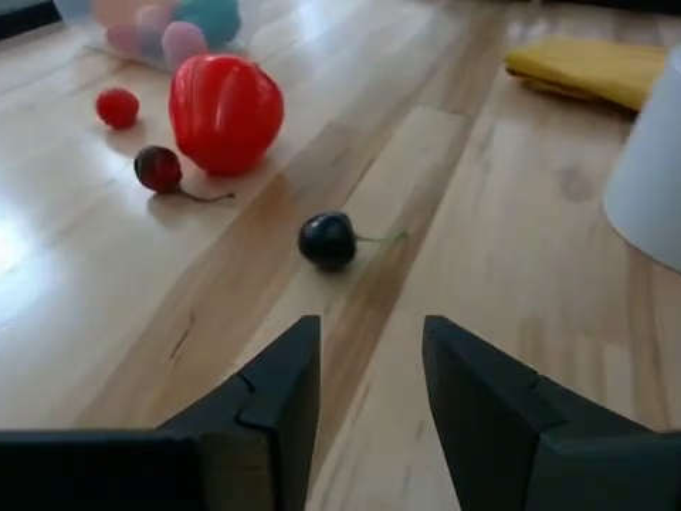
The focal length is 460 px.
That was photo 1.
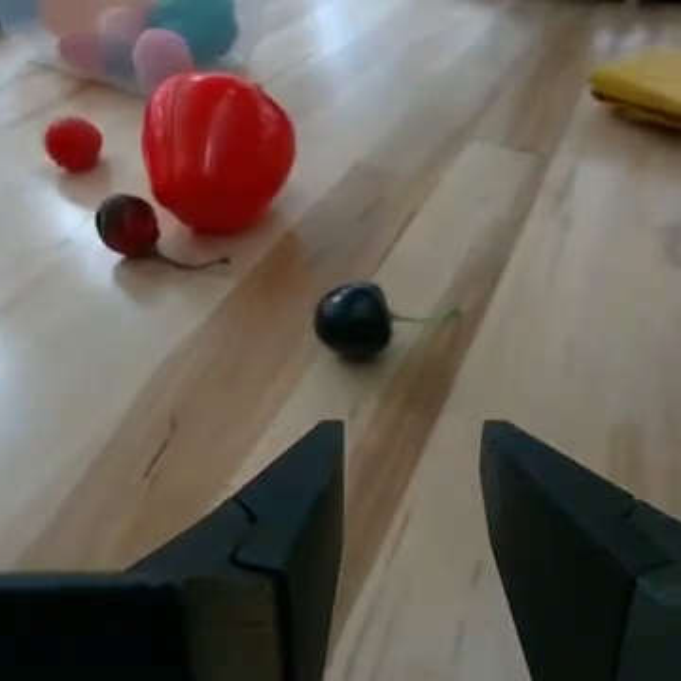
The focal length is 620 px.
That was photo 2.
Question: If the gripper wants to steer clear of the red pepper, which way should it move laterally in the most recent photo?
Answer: right

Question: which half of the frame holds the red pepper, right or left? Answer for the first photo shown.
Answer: left

